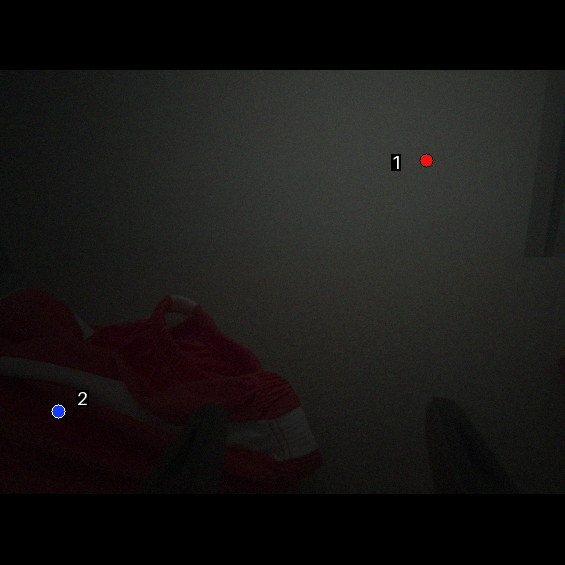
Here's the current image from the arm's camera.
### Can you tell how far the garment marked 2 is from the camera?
29.6 cm

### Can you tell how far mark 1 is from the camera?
77.9 cm

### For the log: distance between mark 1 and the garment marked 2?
65.1 cm

